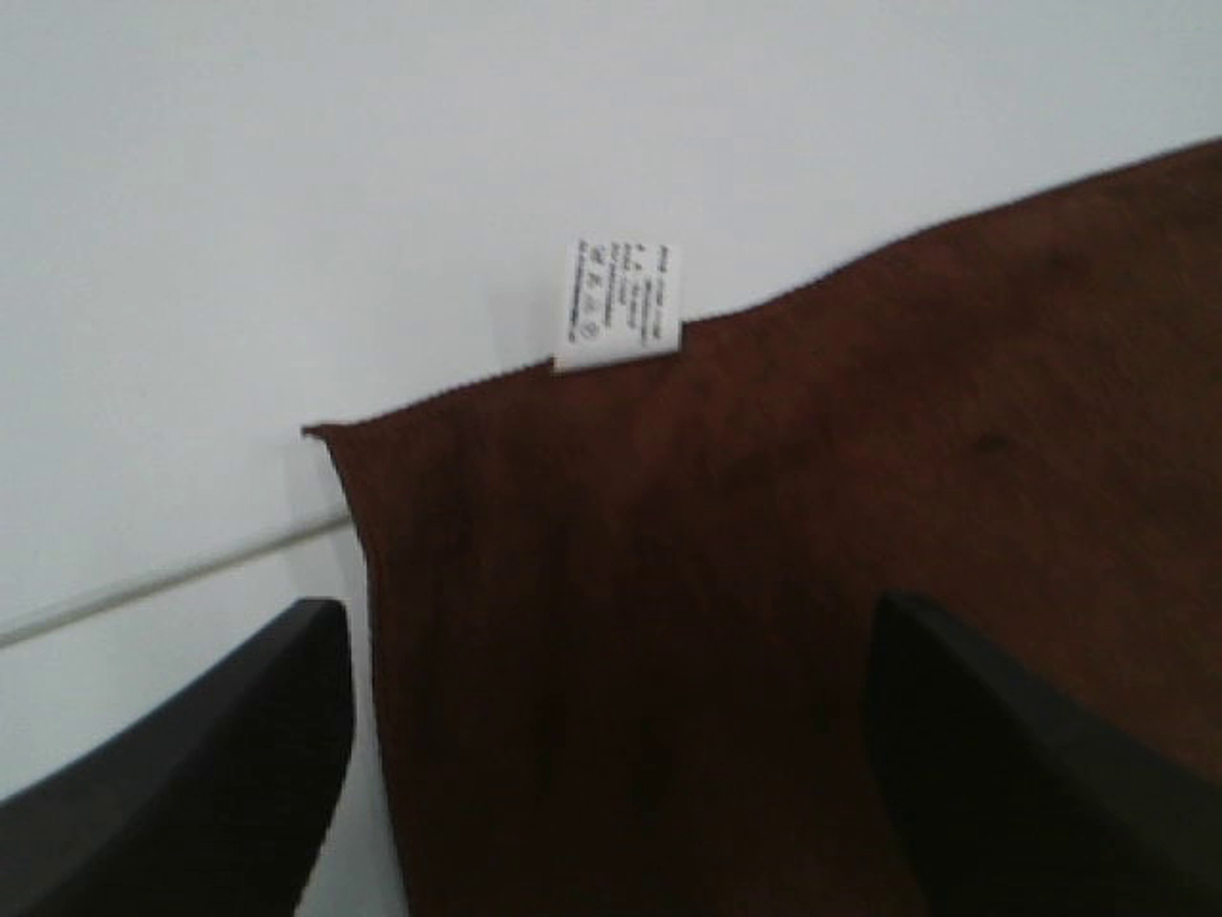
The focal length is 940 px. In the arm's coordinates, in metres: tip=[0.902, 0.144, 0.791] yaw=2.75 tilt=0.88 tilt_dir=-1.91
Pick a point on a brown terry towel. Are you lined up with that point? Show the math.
Brown terry towel: pixel (634, 562)
Where the gripper would land if it went straight down: (621, 771)
Gap right in the image ≈ 0.003 m
Gap up in the image ≈ 0.045 m
Image right, in the arm's axes = (cos(yaw), sin(yaw)) = (cos(2.75), sin(2.75)) = (-0.924, 0.382)
Image up, in the arm's axes = (-sin(yaw), cos(yaw)) = (-0.382, -0.924)
Move = gap right * image right + gap up * image up = 0.003 * (-0.924, 0.382) + 0.045 * (-0.382, -0.924) = (-0.020, -0.040) m
Goal = tip + move = (0.902, 0.144) + (-0.020, -0.040) = (0.882, 0.104) m
Distance to move = sqrt((-0.020)^2 + (-0.040)^2) = 0.045 m
Lined up (within 0.02 m)? 0.045 >= 0.02, so no
